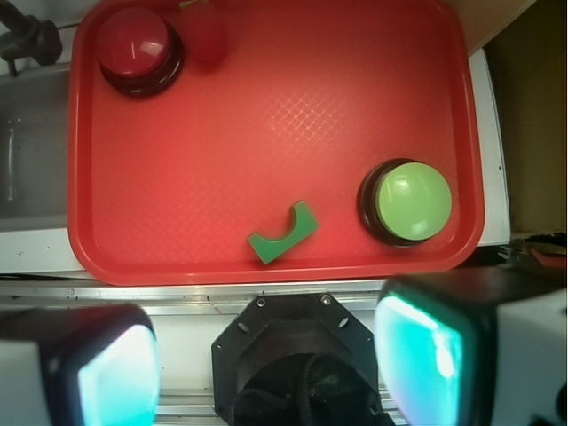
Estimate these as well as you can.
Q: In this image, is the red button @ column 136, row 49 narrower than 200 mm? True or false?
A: true
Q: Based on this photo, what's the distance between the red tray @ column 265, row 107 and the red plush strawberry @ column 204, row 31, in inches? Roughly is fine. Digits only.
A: 4
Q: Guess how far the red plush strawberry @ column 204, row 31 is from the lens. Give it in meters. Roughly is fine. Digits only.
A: 0.27
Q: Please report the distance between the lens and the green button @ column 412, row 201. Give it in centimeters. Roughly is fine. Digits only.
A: 26
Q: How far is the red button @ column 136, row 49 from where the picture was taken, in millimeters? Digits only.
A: 261
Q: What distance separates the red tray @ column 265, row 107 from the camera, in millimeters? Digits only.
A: 296
